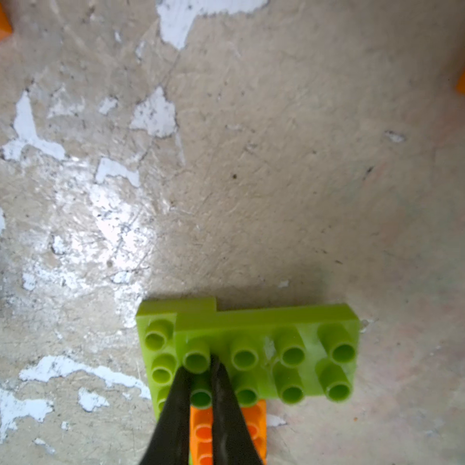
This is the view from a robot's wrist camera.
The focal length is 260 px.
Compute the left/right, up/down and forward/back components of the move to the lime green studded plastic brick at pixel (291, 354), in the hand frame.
Right 3.1cm, up 1.3cm, back 0.0cm.
